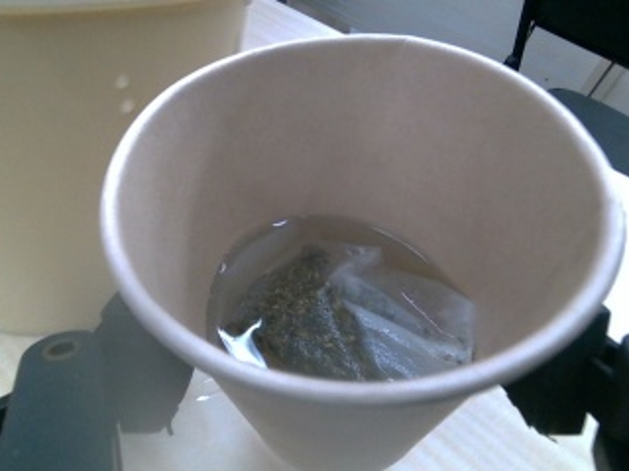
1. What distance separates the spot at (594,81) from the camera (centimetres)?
129.2 centimetres
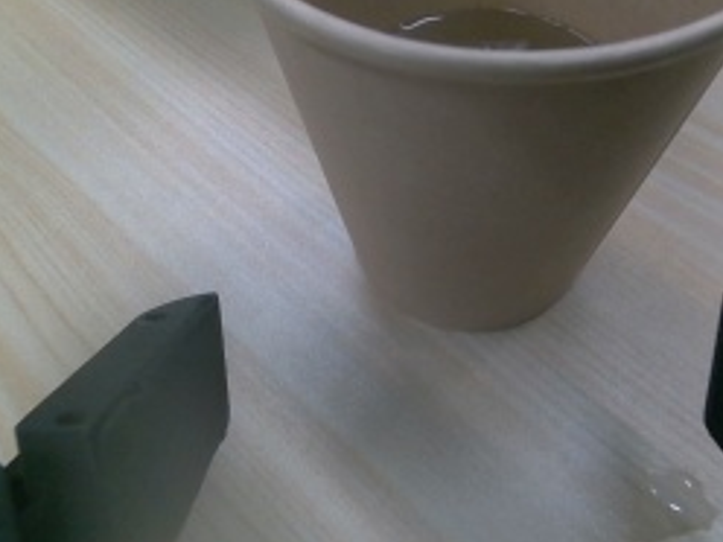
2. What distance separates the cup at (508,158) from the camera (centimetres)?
7.5 centimetres
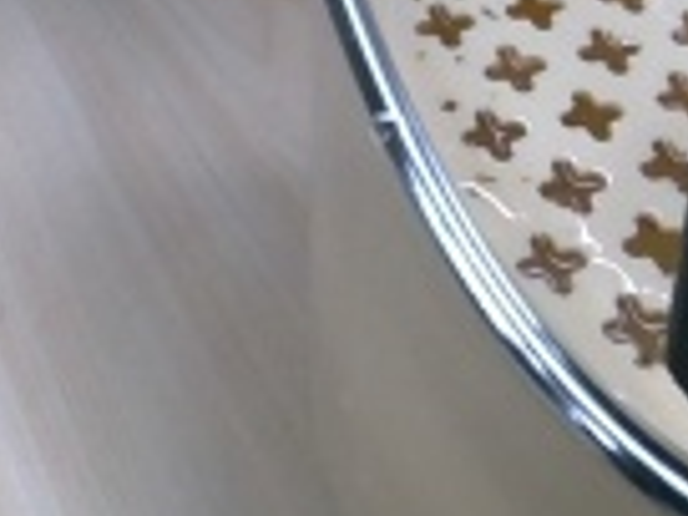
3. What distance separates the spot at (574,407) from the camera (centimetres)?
9.5 centimetres
